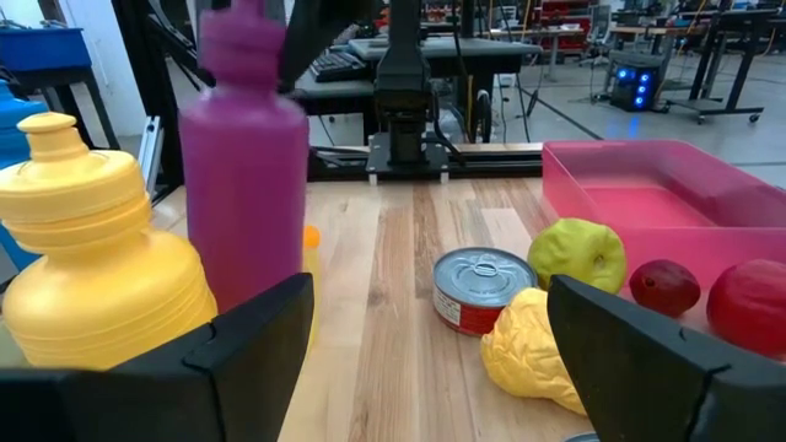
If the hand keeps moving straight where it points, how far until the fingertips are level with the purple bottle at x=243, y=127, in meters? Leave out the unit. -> 0.119
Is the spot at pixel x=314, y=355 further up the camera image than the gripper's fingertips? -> no
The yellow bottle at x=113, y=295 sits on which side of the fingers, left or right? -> left
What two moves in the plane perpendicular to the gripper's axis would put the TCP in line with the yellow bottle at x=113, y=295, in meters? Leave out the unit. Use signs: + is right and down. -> (-0.120, 0.025)
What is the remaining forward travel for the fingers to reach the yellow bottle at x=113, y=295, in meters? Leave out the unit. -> 0.038
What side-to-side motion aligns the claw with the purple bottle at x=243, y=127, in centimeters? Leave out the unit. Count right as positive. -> -9.0
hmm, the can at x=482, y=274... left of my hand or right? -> right
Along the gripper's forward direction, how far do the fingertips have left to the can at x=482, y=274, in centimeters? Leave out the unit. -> 20.7
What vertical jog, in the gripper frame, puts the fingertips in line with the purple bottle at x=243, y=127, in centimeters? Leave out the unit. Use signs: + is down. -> -2.9
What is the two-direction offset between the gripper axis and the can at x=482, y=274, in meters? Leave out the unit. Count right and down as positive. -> (0.065, 0.106)
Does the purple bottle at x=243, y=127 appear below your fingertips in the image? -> no
